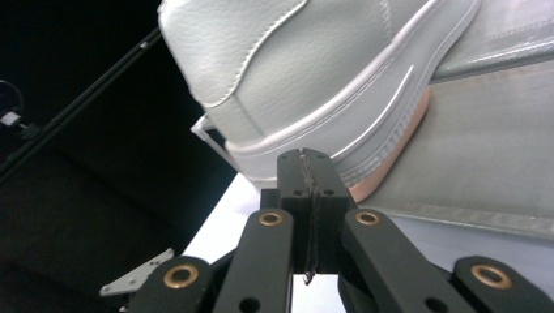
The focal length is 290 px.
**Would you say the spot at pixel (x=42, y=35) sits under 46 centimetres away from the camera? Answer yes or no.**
No

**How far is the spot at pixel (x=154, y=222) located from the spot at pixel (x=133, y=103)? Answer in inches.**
21.1

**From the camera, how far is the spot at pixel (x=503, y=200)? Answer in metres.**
0.272

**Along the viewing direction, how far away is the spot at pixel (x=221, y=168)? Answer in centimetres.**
150.7

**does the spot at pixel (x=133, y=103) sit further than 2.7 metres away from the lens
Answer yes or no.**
No

